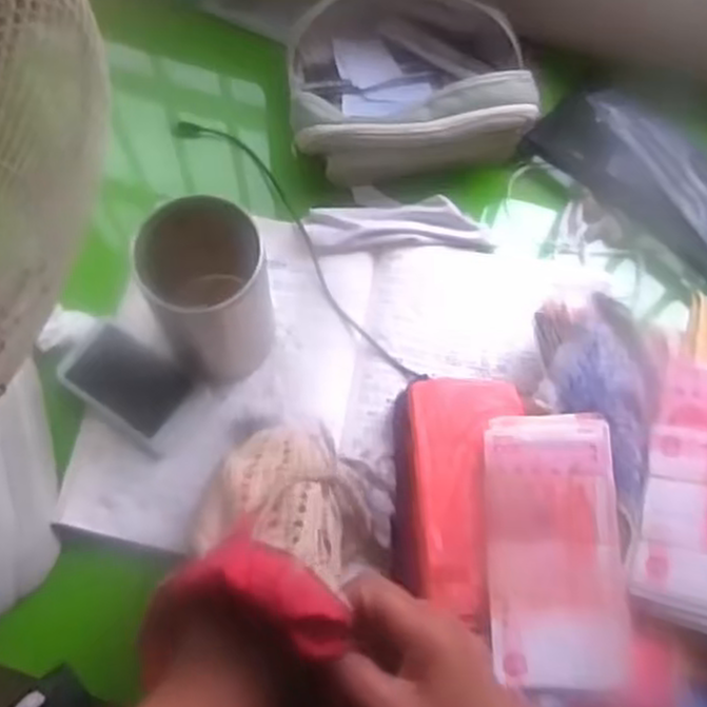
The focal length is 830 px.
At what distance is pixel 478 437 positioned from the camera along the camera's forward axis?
59.8 cm

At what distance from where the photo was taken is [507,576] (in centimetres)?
56.8

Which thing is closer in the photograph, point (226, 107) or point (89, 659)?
point (89, 659)

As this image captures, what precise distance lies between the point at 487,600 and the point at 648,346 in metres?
0.217

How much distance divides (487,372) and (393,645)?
1.013 ft

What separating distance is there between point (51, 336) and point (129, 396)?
88mm

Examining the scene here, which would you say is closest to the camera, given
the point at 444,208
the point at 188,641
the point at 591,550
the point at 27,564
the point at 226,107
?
the point at 188,641

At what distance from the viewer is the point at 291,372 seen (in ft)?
2.229

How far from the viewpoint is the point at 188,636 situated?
477 millimetres

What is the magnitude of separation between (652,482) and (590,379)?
8.3 cm

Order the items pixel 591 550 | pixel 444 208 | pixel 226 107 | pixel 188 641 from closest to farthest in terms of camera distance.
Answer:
1. pixel 188 641
2. pixel 591 550
3. pixel 444 208
4. pixel 226 107

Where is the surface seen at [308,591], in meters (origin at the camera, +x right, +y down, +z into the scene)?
(-0.023, 0.122, 0.426)

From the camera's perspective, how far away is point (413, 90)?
0.749 metres

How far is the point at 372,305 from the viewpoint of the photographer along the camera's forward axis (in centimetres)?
69.2

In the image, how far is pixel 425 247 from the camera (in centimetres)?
71.6

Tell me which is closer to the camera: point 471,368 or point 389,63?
point 471,368

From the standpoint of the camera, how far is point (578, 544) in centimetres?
56.5

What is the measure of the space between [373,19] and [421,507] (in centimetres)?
44.4

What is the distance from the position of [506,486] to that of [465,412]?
0.062 metres

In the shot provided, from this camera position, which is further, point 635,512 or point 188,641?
point 635,512

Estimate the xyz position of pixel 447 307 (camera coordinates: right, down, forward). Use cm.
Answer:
(7.9, -3.9, 70.0)

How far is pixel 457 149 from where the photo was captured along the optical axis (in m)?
0.713

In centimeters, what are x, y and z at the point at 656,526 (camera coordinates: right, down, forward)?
(20.9, 11.9, 57.5)
